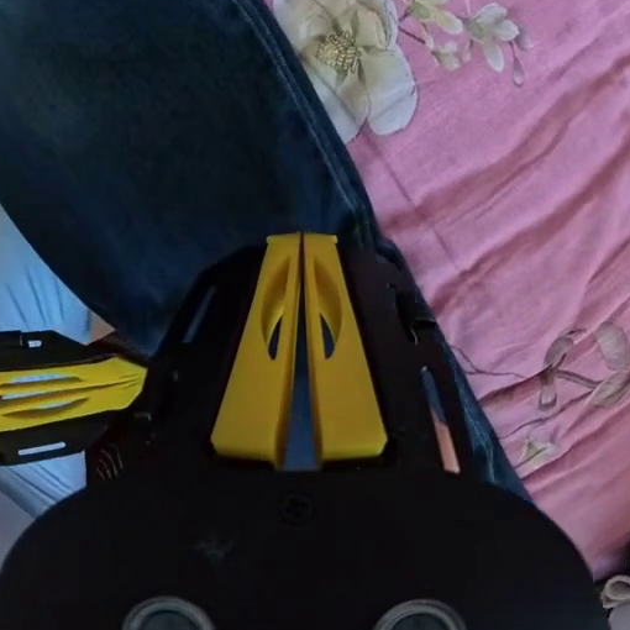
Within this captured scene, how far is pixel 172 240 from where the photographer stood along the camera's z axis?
25.1 cm

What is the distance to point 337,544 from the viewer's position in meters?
0.05

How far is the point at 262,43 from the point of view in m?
0.18

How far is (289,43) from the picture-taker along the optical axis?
0.601ft

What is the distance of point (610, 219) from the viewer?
0.720 ft

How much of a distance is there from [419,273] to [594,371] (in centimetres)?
20.8

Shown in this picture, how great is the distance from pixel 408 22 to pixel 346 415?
0.24 meters

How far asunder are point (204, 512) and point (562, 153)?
29.5 centimetres

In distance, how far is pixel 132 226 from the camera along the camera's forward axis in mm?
247

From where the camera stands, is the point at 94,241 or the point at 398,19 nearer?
the point at 398,19

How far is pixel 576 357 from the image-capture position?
0.872 feet

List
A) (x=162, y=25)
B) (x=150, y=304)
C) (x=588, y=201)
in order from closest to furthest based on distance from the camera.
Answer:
(x=162, y=25) → (x=588, y=201) → (x=150, y=304)

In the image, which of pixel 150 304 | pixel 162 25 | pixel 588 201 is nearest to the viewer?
pixel 162 25

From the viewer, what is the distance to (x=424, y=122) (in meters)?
0.20

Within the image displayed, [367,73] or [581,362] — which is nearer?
[367,73]

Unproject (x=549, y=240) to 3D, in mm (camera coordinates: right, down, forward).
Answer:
(183, -49, 230)

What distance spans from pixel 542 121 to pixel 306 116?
0.580 feet

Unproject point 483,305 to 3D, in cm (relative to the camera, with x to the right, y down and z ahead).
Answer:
(13.2, -0.3, 25.6)

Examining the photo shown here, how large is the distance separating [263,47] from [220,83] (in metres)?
0.04

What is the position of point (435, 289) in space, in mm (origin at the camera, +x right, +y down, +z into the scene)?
(92, -17, 258)

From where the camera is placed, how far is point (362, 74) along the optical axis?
191 mm

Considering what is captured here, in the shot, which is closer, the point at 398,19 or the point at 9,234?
the point at 398,19

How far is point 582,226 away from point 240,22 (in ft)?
0.98
